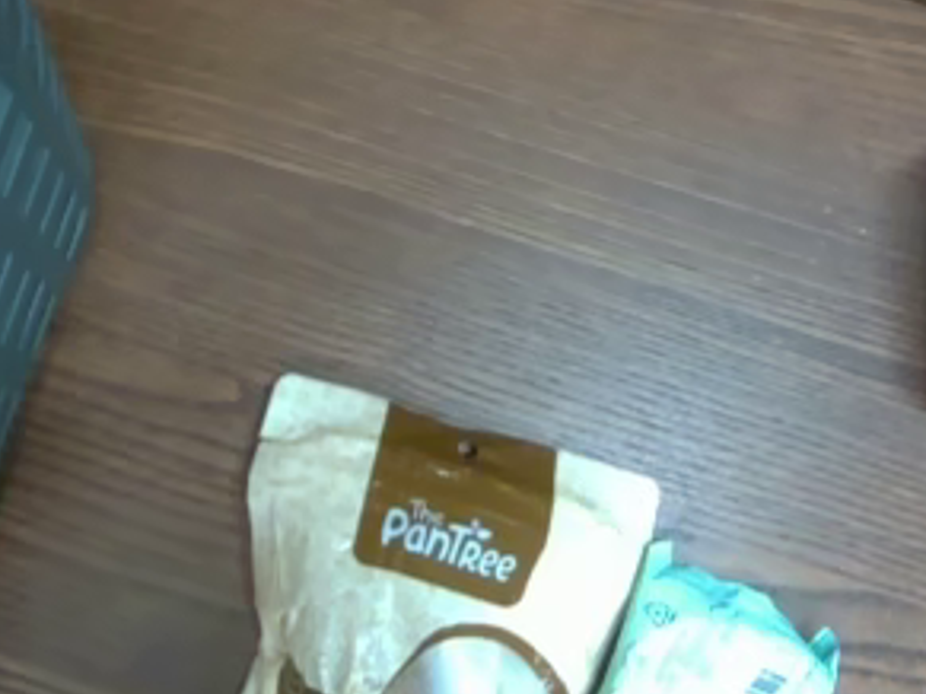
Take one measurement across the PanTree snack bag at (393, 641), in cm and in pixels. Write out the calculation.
Physical span ≈ 12.2 cm
Endpoints: (260, 608), (587, 690)
Apparent span = sqrt((587 - 260)^2 + (690 - 608)^2) = 337 px
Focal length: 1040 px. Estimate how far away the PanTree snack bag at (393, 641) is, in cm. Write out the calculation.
Depth = focal length * physical span / apparent span = 1040 * 12.2 / 337 = 37.6 cm
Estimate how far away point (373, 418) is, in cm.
39.0
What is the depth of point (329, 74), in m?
0.44
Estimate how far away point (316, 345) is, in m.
0.41
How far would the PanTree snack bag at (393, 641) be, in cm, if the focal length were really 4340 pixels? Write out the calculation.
Depth = focal length * physical span / apparent span = 4340 * 12.2 / 337 = 157.1 cm
